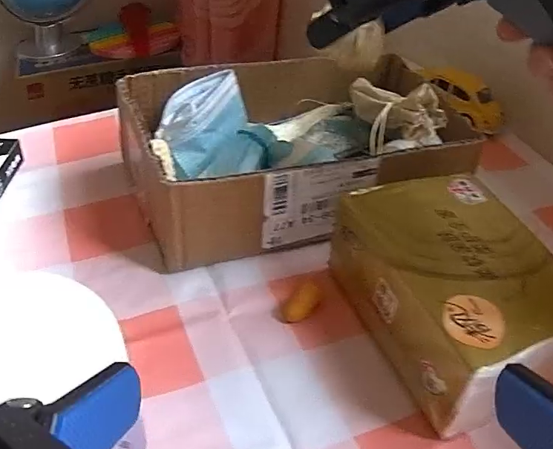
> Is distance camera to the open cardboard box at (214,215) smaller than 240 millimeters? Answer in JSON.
{"answer": false}
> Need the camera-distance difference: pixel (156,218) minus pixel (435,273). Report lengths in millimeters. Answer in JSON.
{"answer_mm": 69}
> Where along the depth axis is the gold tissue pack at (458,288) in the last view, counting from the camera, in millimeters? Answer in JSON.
{"answer_mm": 250}
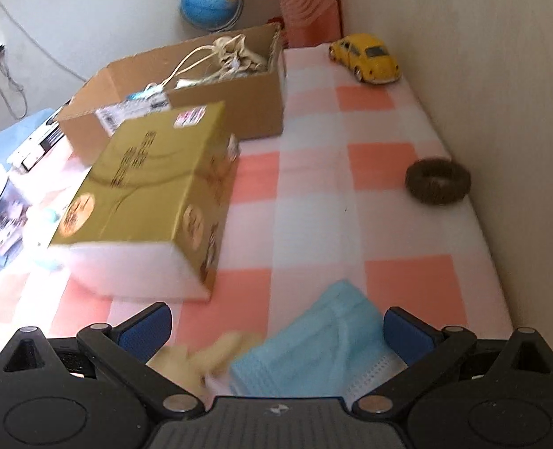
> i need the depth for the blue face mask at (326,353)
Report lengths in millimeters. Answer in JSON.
{"answer_mm": 115}
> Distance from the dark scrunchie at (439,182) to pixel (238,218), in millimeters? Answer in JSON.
{"answer_mm": 141}
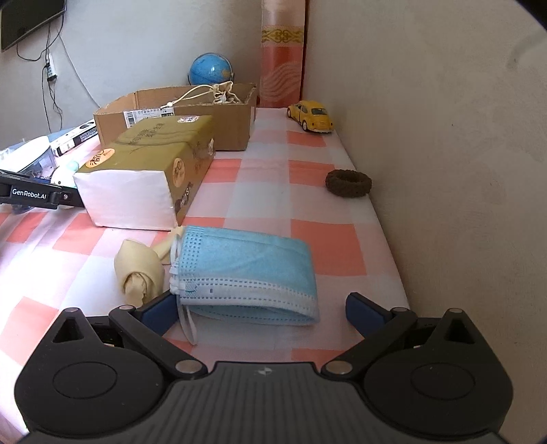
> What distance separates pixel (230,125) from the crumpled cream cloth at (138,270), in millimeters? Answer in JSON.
{"answer_mm": 219}
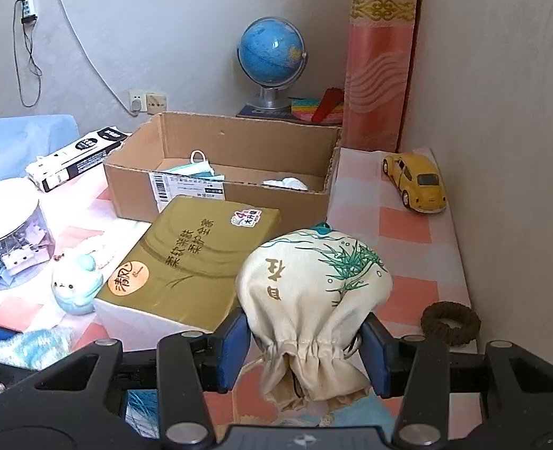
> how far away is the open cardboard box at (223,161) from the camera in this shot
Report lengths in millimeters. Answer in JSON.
{"answer_mm": 484}
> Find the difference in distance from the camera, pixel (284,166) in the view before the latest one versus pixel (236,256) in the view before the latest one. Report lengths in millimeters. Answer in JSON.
{"answer_mm": 150}
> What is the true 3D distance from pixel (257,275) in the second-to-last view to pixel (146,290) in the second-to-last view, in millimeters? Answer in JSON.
{"answer_mm": 67}
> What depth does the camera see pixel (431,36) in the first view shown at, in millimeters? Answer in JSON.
{"answer_mm": 593}
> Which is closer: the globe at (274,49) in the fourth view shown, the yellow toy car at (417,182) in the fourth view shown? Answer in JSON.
{"answer": "yellow toy car"}
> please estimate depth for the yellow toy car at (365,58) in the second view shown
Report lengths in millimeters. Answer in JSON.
{"answer_mm": 315}
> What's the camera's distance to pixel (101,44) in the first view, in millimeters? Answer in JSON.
{"answer_mm": 1059}
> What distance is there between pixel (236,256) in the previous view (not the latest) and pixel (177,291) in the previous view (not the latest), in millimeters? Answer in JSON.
{"answer_mm": 36}
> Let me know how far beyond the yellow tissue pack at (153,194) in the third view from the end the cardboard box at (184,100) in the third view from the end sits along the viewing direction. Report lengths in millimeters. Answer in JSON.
{"answer_mm": 81}
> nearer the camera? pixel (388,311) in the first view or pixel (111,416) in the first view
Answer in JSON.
{"answer": "pixel (111,416) in the first view"}
